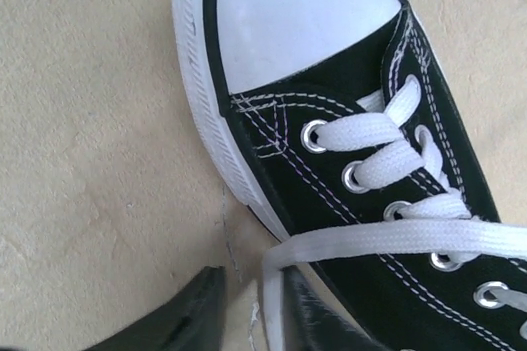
Q1. If you scanned the image starting at its left edge, which would you reach last, the white shoelace or the white rubber toe cap at column 301, row 7?
A) the white rubber toe cap B) the white shoelace
A1. B

Q2. Should a gripper that must stay clear of the white shoelace avoid moving right from the shoe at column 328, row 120, as seen by the camera?
A) yes B) no
A2. A

